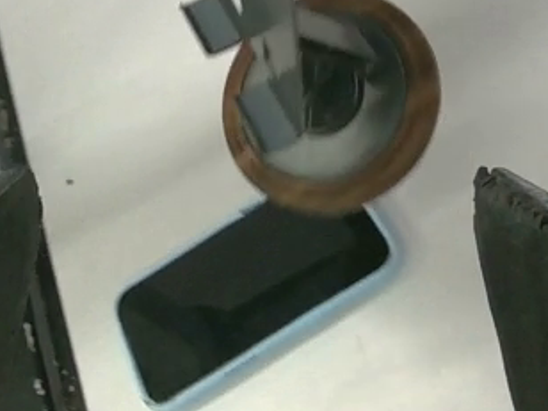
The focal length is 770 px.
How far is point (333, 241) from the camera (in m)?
0.397
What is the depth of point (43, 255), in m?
0.469
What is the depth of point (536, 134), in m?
0.400
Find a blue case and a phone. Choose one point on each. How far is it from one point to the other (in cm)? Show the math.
Blue case: pixel (315, 321), depth ≈ 38.1 cm
Phone: pixel (258, 285), depth ≈ 39.8 cm
Gap across the image ≈ 3.1 cm
Depth gap = 39.8 - 38.1 = 1.7 cm
Distance = √(gap across the image² + depth gap²) = √(3.1² + 1.7²) = 3.5 cm
